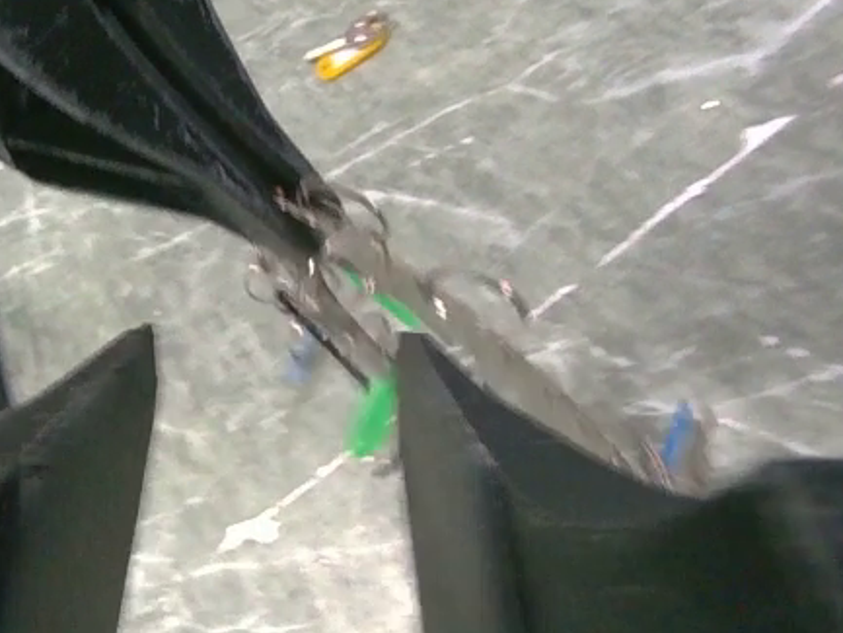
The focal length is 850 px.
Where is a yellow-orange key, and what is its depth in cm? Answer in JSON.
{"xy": [339, 57], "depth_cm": 51.0}
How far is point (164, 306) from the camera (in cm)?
50.7
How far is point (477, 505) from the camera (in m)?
0.076
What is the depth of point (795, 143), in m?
0.349
